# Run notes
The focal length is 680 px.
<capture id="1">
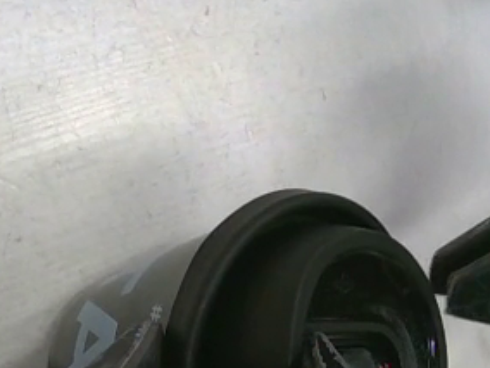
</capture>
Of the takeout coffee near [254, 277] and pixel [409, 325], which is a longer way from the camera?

pixel [409, 325]

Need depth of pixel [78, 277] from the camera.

around 22.7 cm

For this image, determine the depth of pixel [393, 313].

around 16.9 cm

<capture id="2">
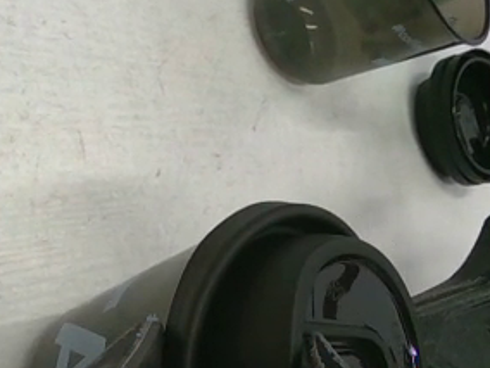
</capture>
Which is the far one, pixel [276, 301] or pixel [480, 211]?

pixel [480, 211]

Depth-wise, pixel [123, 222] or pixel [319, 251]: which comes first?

pixel [319, 251]

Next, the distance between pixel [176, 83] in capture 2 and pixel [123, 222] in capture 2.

around 7.1 cm

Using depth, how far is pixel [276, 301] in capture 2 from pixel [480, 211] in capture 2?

around 39.5 cm

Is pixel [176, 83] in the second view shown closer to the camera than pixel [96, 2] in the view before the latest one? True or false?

false

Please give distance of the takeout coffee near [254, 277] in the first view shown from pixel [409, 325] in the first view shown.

around 5.1 cm

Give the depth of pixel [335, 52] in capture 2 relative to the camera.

around 32.9 cm

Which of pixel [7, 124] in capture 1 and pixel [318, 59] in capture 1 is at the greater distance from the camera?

pixel [318, 59] in capture 1

